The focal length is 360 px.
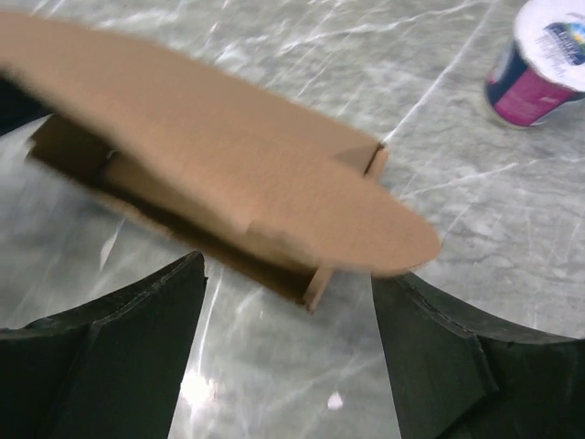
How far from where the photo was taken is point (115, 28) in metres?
0.29

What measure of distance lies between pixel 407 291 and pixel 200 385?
17.0cm

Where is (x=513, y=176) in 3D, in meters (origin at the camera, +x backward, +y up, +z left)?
(-0.259, 0.030, -0.155)

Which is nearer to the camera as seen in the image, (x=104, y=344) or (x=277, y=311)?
(x=104, y=344)

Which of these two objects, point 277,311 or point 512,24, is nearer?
point 277,311

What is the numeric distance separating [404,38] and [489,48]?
6.9 cm

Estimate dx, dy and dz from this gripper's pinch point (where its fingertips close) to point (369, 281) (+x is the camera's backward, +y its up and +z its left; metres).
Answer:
(-0.088, -0.023, -0.052)

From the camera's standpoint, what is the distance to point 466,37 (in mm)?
292

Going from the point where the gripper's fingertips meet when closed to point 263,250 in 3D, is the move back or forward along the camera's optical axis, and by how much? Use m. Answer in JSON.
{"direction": "forward", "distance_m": 0.085}

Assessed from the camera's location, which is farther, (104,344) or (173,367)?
(173,367)

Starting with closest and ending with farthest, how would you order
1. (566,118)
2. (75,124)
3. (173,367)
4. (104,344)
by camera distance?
1. (104,344)
2. (173,367)
3. (75,124)
4. (566,118)

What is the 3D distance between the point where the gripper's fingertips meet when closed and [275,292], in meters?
0.08

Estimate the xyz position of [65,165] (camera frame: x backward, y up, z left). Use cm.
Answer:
(-21.8, 3.1, 14.3)

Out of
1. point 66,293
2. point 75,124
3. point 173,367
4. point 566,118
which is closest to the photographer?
point 173,367

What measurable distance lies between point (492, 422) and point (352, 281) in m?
0.18

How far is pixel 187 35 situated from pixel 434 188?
229 mm

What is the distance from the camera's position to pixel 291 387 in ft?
0.72

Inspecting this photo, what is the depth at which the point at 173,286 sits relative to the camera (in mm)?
113

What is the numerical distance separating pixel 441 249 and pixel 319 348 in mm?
105

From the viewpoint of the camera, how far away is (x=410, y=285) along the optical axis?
105mm

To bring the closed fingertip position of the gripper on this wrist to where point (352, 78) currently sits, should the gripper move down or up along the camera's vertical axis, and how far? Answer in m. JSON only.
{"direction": "up", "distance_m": 0.127}

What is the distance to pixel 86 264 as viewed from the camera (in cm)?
23.9

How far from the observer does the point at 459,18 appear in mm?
298

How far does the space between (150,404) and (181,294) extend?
3.5cm

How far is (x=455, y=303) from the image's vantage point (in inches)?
3.64

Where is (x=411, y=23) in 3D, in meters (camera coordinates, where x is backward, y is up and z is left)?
(-0.296, 0.161, -0.093)

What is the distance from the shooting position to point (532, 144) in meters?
0.27
